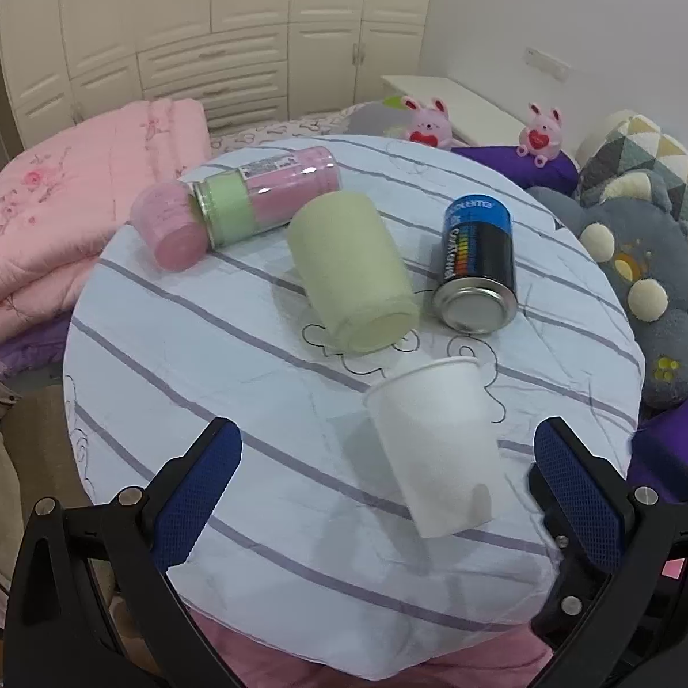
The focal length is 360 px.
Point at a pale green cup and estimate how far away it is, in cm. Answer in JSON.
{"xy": [351, 273], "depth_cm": 22.2}
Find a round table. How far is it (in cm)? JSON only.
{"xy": [208, 376], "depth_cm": 22.6}
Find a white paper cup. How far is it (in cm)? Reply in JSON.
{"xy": [437, 445], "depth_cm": 16.2}
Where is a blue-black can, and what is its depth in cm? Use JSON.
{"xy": [478, 264], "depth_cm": 23.9}
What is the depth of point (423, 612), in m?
0.145
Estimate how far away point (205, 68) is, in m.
1.266
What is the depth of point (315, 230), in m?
0.238
